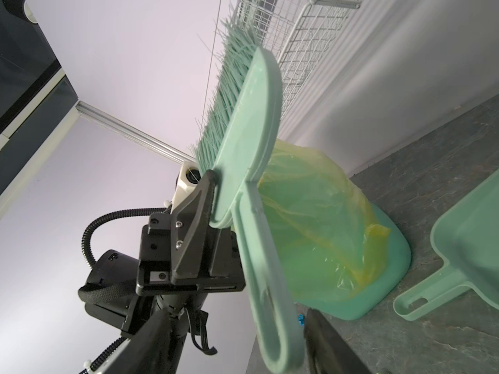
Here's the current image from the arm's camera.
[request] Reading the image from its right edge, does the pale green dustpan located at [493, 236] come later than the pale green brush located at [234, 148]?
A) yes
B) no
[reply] B
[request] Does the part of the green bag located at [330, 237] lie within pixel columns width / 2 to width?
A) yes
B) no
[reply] A
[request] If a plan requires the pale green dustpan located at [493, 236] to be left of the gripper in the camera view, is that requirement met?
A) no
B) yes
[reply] A
